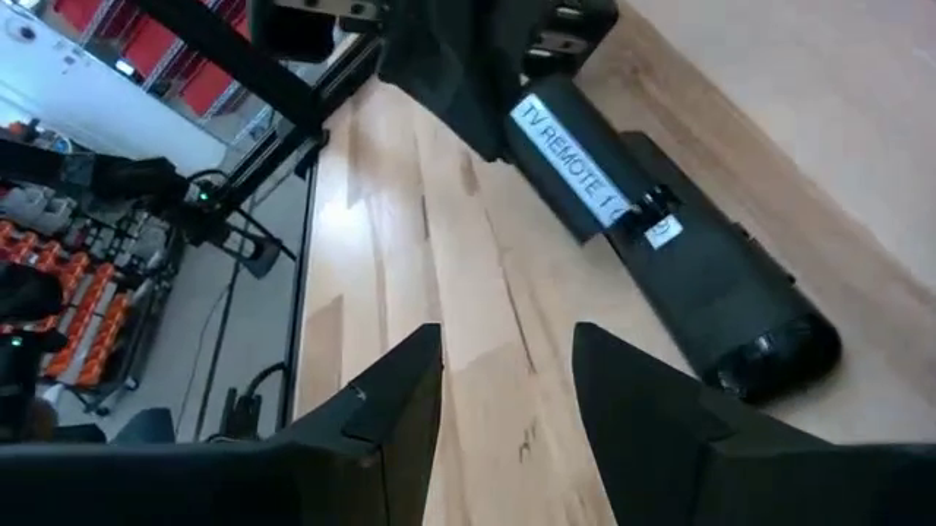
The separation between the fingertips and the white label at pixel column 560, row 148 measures 9.2cm.
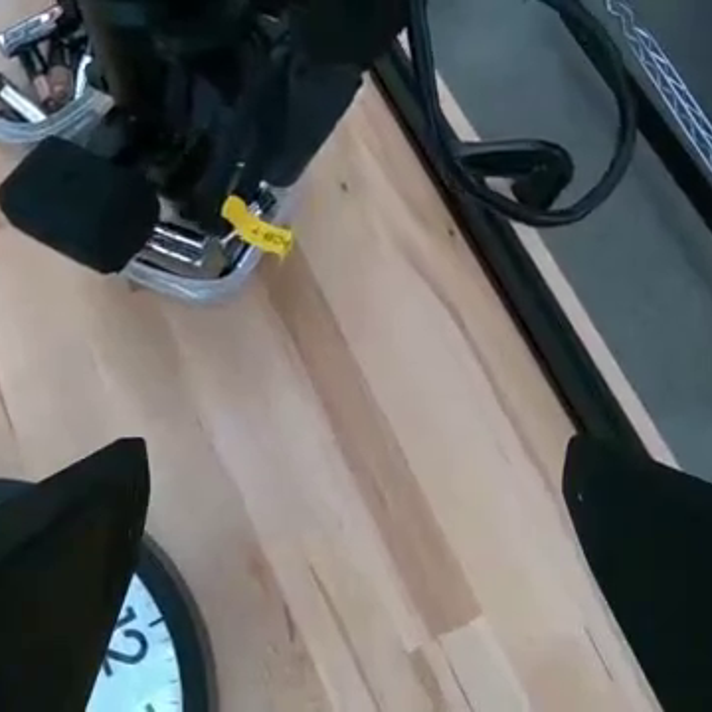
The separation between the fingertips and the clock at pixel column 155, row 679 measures 20.1cm.
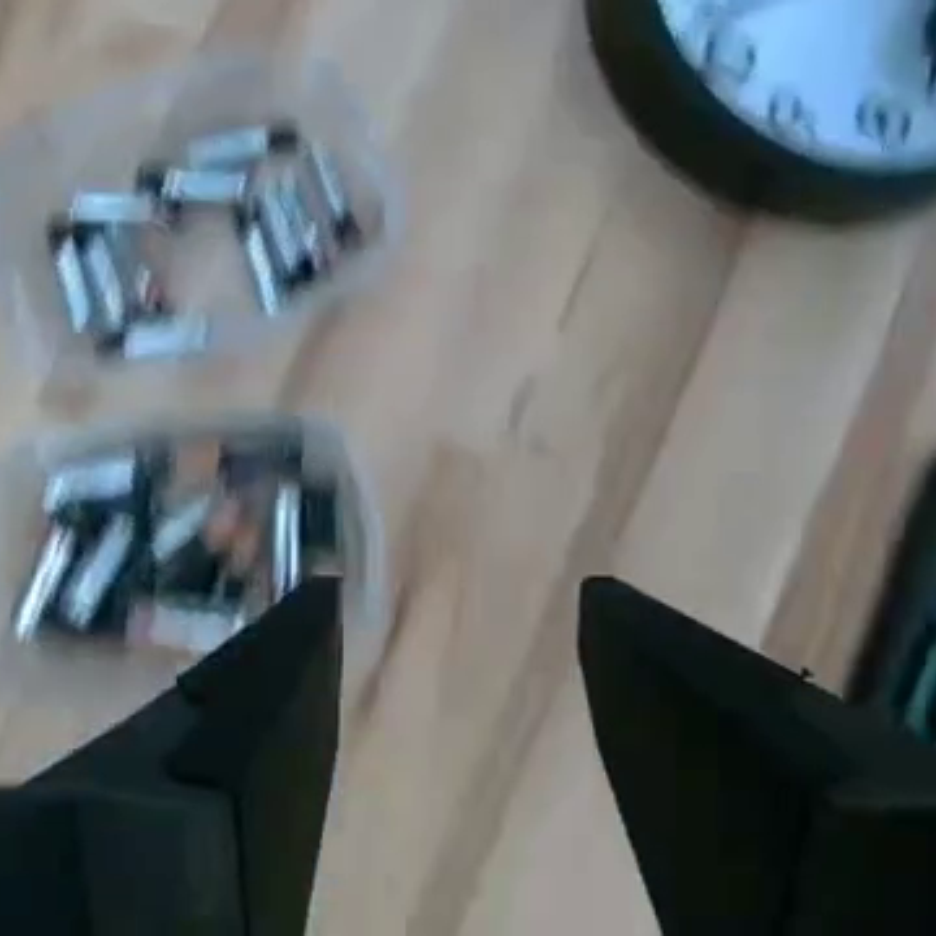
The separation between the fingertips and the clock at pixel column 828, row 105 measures 32.4cm.
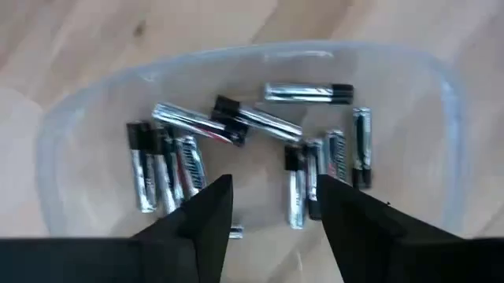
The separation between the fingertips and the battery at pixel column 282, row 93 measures 5.6cm.
